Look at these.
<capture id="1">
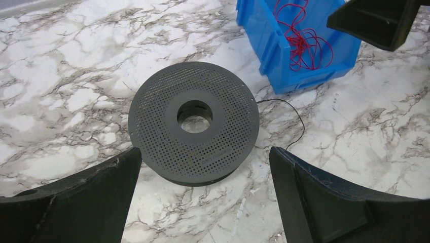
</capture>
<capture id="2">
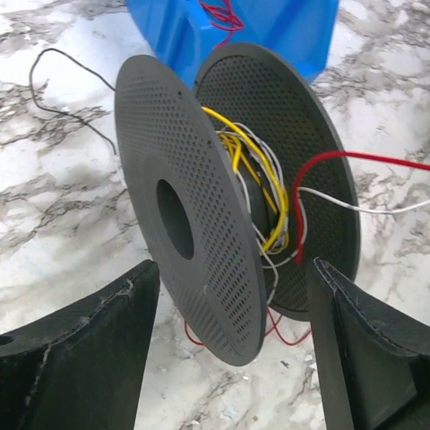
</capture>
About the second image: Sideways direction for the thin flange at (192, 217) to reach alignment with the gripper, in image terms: right.
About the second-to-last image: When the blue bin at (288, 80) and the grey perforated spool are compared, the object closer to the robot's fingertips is the grey perforated spool.
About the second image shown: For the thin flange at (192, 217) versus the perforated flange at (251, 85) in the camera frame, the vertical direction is down.
